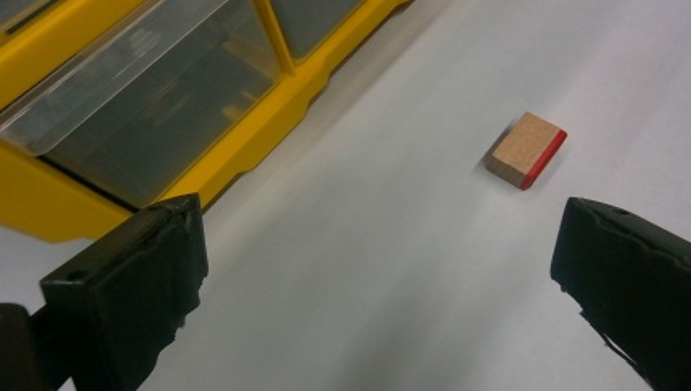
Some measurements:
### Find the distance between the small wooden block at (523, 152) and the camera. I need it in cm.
around 18.3 cm

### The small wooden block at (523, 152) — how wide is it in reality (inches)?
around 0.9 in

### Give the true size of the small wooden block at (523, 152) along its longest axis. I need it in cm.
around 3.8 cm

